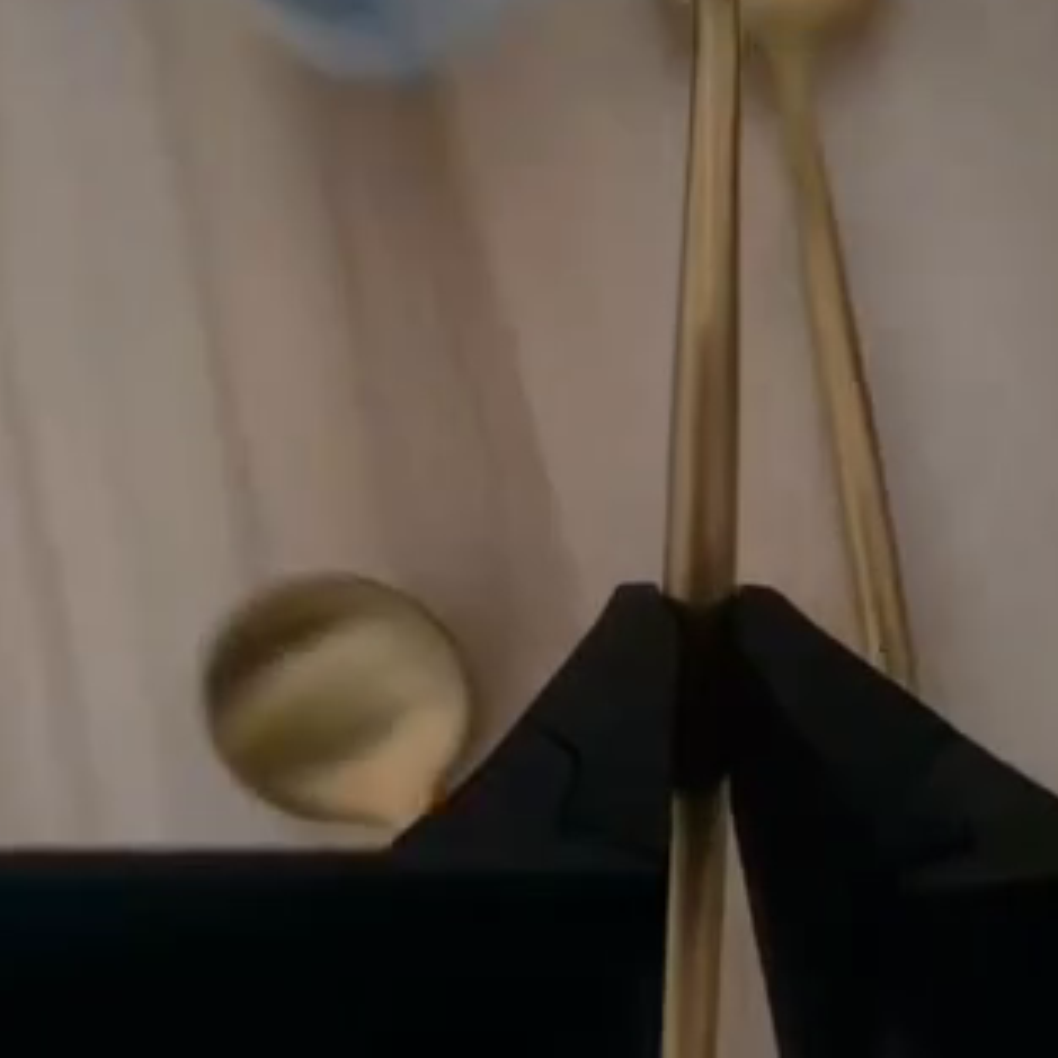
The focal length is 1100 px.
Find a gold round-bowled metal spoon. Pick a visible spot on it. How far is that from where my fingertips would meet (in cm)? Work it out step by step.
Where the fingertips would meet: pixel (718, 653), depth: about 11.0 cm
Gold round-bowled metal spoon: pixel (332, 681), depth: about 16.1 cm
Ahead = object depth - fingertip depth = 16.1 - 11.0 = 5.1 cm
Right of the fingertips: about -5.2 cm
Down from the fingertips: about 1.3 cm
Total distance = sqrt(ahead^2 + right^2 + down^2) = sqrt(5.1^2 + (-5.2)^2 + 1.3^2) = 7.4 cm
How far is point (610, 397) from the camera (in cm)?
16.8
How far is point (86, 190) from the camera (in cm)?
19.2
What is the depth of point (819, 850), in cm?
7.3
